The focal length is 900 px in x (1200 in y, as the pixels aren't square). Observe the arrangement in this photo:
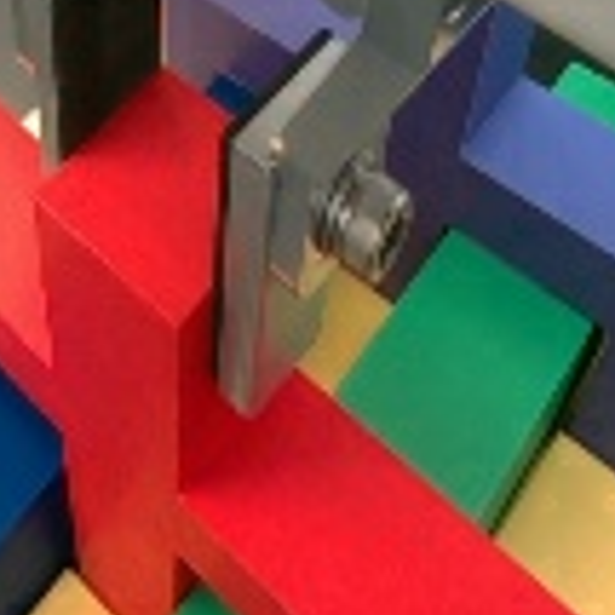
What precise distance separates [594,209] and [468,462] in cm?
5.4

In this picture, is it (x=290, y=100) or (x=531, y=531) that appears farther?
(x=531, y=531)

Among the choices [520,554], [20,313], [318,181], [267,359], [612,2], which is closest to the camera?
[612,2]

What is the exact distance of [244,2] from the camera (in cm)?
24.9

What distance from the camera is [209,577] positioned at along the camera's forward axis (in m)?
0.155

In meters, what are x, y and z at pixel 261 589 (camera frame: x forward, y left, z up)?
(0.143, 0.007, -0.034)

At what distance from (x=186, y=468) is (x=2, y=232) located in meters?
0.057

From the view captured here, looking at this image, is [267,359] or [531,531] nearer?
[267,359]

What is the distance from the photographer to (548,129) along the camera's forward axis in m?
0.231

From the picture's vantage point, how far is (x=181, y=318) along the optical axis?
0.130 metres

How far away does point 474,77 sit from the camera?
0.697 ft

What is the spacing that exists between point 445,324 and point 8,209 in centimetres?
10.1

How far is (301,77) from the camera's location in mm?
126

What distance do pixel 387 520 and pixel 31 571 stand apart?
84mm

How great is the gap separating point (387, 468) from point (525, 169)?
0.288 ft

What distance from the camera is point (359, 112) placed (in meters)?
0.121

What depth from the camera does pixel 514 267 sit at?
22.8 centimetres

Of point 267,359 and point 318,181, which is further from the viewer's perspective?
point 267,359

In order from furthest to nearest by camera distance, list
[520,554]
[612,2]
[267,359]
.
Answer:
[520,554]
[267,359]
[612,2]

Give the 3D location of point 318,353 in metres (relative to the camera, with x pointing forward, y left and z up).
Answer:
(0.245, -0.003, -0.009)

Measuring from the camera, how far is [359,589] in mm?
144

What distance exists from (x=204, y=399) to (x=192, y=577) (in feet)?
0.135

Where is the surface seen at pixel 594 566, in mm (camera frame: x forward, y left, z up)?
(220, -66, -46)
